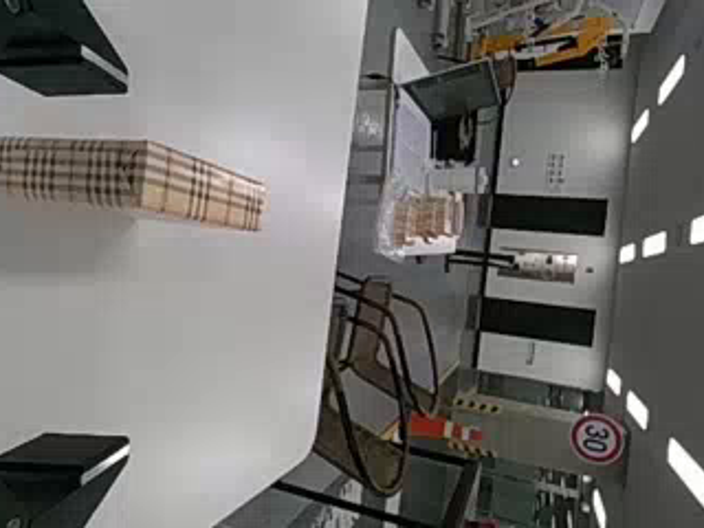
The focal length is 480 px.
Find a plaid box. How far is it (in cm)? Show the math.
Position in the image: (82, 172)
Opposite edges: (123, 208), (133, 141)
Apparent size = √((133 − 123)² + (208 − 141)²) = 68 px
True size ≈ 3.1 cm
Distance = focal length × true size ÷ apparent size = 480 × 3.1 ÷ 68 = 21.9 cm
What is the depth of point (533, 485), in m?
10.26
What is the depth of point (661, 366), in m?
5.93
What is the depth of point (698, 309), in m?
4.92
